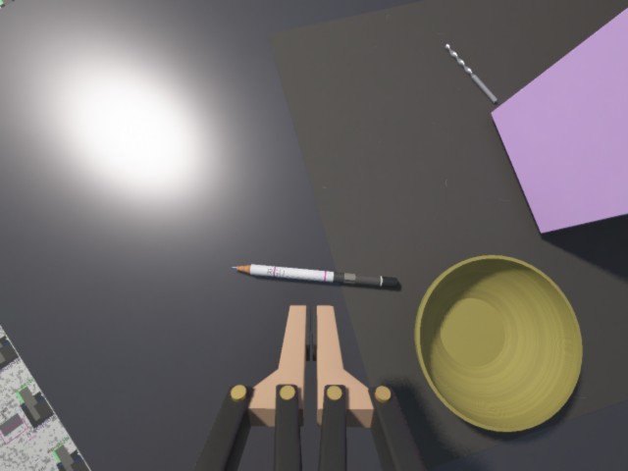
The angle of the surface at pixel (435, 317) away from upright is 56 deg.
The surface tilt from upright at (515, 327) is 57 deg.
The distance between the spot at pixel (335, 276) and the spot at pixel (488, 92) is 19.5cm.
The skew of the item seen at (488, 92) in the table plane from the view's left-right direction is 53 deg.
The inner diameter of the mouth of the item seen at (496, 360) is 10.0cm.
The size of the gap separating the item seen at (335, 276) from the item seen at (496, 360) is 2.2cm.
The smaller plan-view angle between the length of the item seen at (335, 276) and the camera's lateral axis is 5 deg.
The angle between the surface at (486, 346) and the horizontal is 0 deg.
